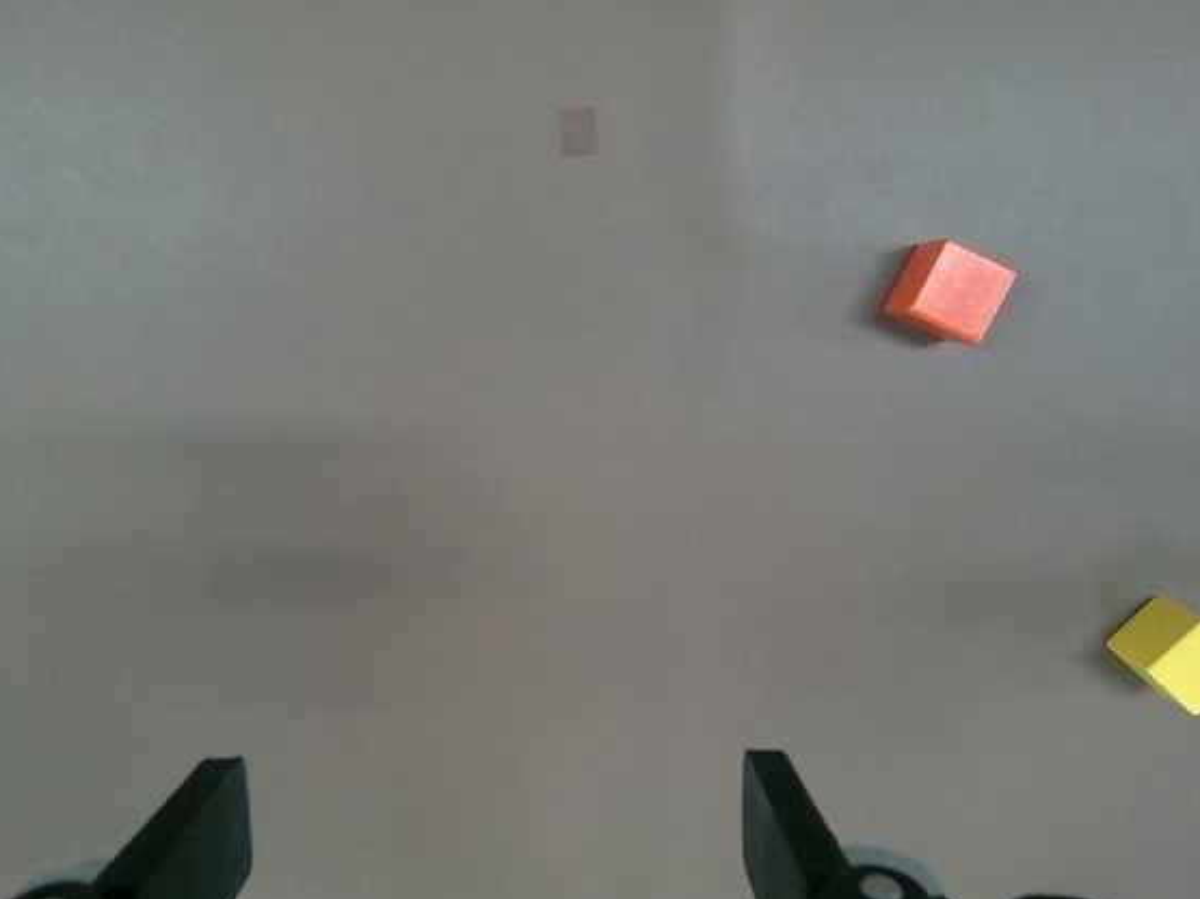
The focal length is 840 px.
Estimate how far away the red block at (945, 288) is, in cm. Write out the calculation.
Physical size ≈ 6.0 cm
Edges: (907, 268), (995, 314)
Size in pixels = √((995 − 907)² + (314 − 268)²) = 99 px
Depth = focal length × physical size ÷ size in pixels = 840 × 6.0 ÷ 99 = 50.9 cm
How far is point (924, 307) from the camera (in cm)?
51.1
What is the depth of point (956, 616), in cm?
59.5
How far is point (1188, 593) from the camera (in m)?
0.585
